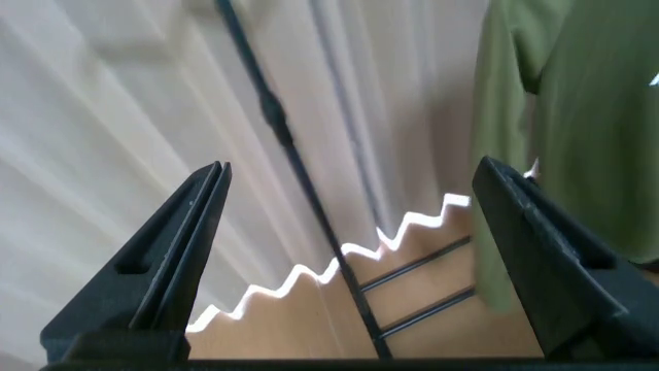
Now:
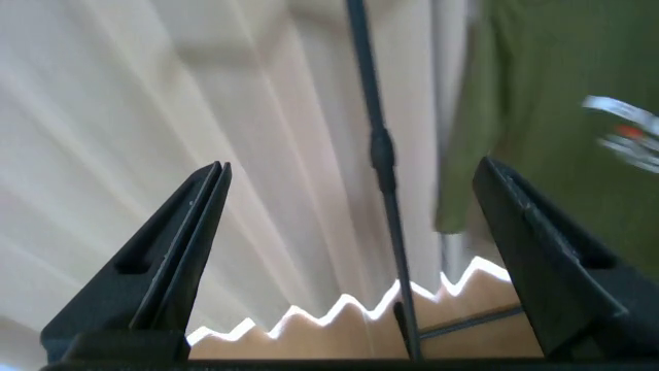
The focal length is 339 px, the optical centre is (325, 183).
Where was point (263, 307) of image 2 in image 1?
[222, 290]
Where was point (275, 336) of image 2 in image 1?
[238, 316]
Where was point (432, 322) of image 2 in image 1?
[375, 274]
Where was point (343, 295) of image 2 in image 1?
[295, 266]
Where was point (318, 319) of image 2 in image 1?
[275, 292]
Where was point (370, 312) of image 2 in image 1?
[321, 277]
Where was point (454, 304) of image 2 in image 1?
[393, 257]
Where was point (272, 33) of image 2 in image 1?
[178, 29]
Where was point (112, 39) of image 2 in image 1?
[30, 45]
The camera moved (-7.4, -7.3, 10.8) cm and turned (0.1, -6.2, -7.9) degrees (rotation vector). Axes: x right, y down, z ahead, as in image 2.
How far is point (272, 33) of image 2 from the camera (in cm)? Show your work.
In image 1: (178, 29)
Lens distortion: small
Without the rotation = (178, 29) rotated by (-0.1, 6.2, 7.9) degrees = (241, 20)
Parallax in x = 241 − 272 = -31 px
Pixels from centre = 241 − 325 = -84 px
Depth = (focal length × move right − pixels from centre × move ahead) / parallax = (339 × (-7.4) − (-84) × 10.8) / (-31) = (-2508.6 − (-907.2)) / (-31) = -1601.4 / (-31) = 51.7 cm
